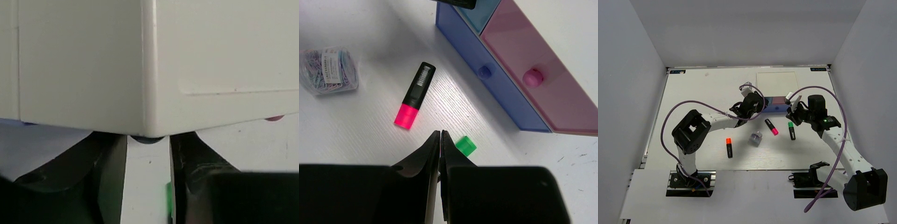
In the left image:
(1) does the point at [5, 81] exceed 0.3 metres in distance from the camera
(Y/N)
Solution: N
(2) camera to the point at [229, 131] longer than camera to the point at [260, 97]? (Y/N)
Solution: Y
(3) Please give distance of the point at [260, 97] from the point at [4, 131].
Solution: 0.161 metres
(4) Guess how far the point at [292, 165] is from the lens.
Solution: 0.525 metres
(5) which one closer to camera, the point at [4, 131] or the point at [168, 57]?
Solution: the point at [168, 57]
